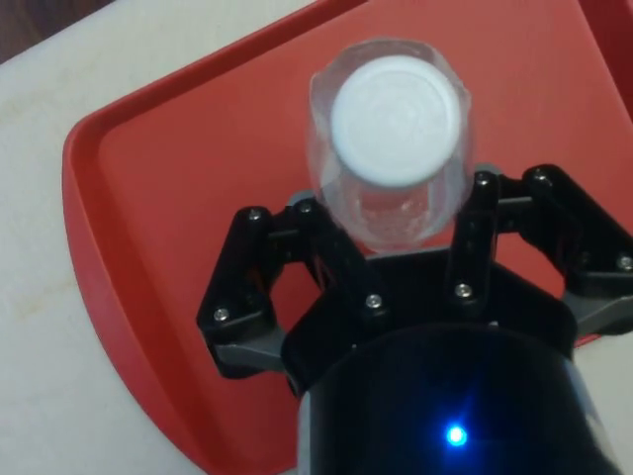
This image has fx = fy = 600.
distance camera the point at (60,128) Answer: 404 millimeters
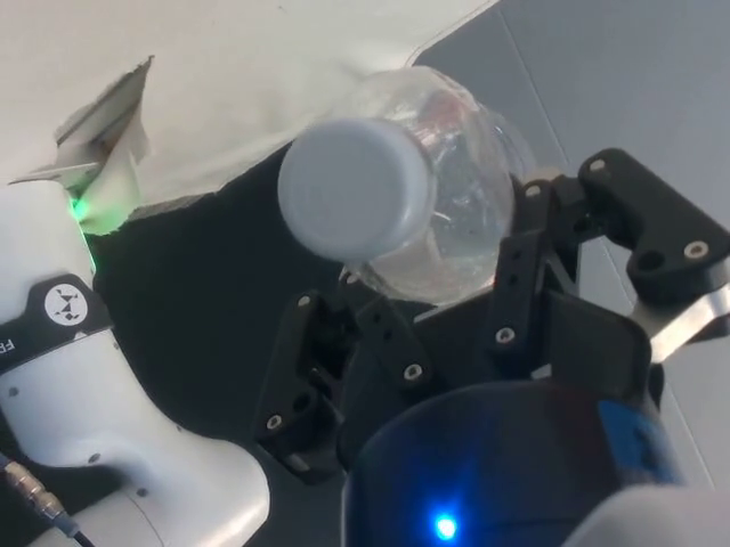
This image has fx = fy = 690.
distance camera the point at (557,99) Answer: 1350 millimeters
